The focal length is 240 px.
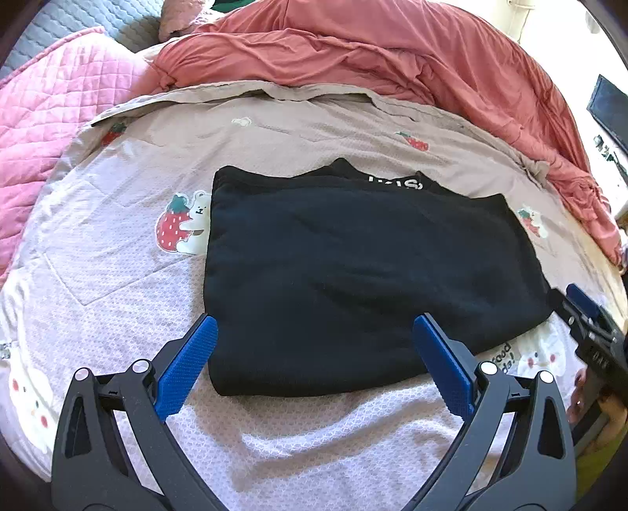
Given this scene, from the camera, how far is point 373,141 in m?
0.358

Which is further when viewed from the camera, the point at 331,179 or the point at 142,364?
the point at 331,179

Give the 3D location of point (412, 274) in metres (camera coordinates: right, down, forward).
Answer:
(0.085, 0.020, 0.196)

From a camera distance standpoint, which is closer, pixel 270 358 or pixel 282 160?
pixel 270 358

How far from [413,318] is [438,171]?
292mm

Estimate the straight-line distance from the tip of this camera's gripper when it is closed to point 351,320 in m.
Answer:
0.047

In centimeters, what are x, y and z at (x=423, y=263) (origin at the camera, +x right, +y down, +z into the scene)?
(10.1, 1.1, 20.7)

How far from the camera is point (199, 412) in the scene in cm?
12.6

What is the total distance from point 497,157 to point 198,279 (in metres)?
0.694

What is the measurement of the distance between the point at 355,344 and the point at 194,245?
169 mm

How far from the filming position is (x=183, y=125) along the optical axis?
0.326 m

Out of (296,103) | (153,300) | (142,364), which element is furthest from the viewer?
(296,103)

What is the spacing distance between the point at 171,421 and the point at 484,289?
0.304 metres

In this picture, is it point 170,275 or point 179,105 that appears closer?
point 170,275

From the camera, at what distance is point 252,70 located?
39.2 centimetres

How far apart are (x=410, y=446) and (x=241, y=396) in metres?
0.133

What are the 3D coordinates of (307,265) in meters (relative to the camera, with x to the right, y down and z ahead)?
(-0.004, 0.011, 0.184)

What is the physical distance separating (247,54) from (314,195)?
426mm

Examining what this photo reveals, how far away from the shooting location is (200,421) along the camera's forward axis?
0.399ft

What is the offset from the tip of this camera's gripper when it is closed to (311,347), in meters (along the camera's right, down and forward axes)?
(-0.001, 0.029, 0.022)

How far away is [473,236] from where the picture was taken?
246mm

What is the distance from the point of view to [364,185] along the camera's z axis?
267 millimetres

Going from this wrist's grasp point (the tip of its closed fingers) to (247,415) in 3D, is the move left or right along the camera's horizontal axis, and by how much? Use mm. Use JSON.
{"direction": "left", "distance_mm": 44}

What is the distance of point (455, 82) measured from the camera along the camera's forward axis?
437 millimetres

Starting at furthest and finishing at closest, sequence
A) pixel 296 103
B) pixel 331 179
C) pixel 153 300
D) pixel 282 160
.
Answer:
pixel 296 103 → pixel 282 160 → pixel 331 179 → pixel 153 300

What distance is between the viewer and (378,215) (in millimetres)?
233

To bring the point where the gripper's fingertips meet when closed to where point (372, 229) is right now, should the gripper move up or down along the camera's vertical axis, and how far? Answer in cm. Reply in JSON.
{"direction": "up", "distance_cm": 5.5}
